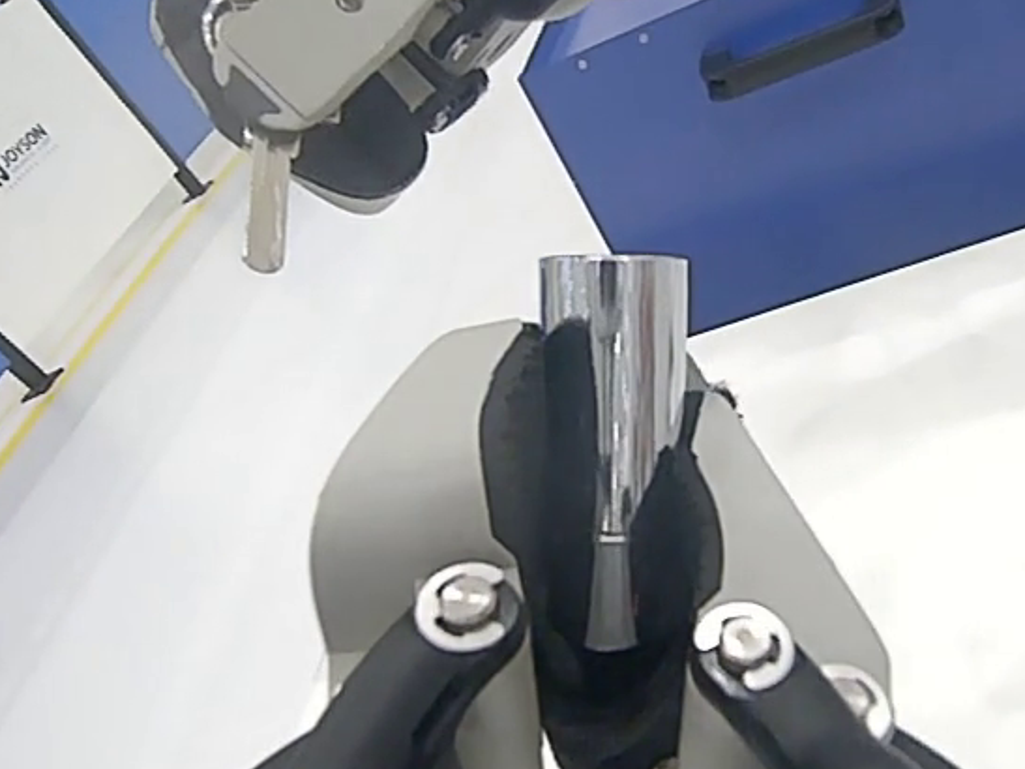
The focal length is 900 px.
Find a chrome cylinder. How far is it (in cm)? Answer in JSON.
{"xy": [615, 351], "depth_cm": 11.9}
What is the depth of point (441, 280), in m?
2.438
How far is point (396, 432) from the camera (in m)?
0.110
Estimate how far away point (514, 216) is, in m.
2.516
